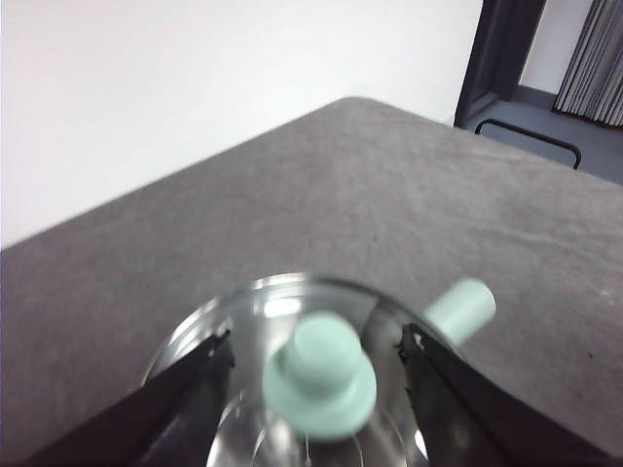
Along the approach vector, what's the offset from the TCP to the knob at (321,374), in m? roughly 0.037 m
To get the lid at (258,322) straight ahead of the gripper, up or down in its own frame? down
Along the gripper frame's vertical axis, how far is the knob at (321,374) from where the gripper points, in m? down 0.040 m
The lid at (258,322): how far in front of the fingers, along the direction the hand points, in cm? roughly 11.1 cm
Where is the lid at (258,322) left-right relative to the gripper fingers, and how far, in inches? left 1.4 in
